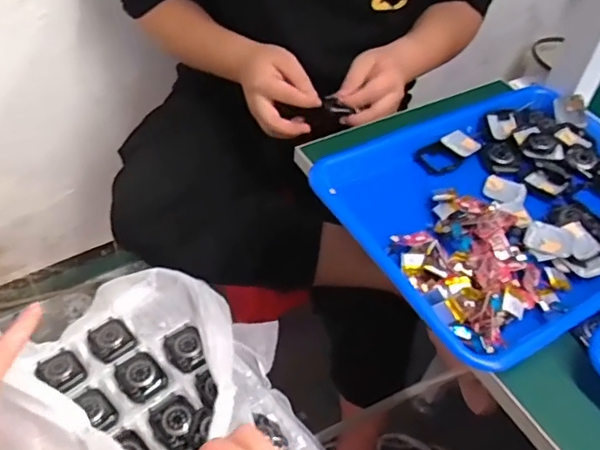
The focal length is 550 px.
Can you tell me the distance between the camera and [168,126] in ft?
2.652

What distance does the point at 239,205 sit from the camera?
2.747 ft

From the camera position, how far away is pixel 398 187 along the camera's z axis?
0.548 m

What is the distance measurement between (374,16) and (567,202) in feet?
1.243

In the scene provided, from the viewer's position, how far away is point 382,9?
759mm

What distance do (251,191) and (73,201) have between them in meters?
0.489

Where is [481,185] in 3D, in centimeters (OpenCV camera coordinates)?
(17.8, -3.8, 54.6)

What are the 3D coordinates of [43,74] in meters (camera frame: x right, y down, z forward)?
(-0.429, -0.251, 0.922)

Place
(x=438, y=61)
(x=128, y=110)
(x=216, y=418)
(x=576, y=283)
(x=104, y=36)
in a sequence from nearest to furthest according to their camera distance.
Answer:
(x=216, y=418), (x=576, y=283), (x=438, y=61), (x=104, y=36), (x=128, y=110)

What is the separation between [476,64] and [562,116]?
1156 mm

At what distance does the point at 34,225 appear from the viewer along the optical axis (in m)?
1.109

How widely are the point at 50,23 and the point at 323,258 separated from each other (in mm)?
585

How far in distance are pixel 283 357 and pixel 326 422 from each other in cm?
15.8

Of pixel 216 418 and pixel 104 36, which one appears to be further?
pixel 104 36

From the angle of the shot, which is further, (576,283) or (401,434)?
(401,434)

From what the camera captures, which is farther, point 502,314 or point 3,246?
point 3,246

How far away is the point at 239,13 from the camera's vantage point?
0.722 meters

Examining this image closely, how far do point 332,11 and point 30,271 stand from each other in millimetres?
838

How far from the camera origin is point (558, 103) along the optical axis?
613mm

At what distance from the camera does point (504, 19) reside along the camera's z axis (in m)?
1.567

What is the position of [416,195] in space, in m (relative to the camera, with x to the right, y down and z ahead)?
(0.114, -0.029, 0.543)

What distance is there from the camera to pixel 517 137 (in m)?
0.587

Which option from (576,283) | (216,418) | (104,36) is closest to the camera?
(216,418)
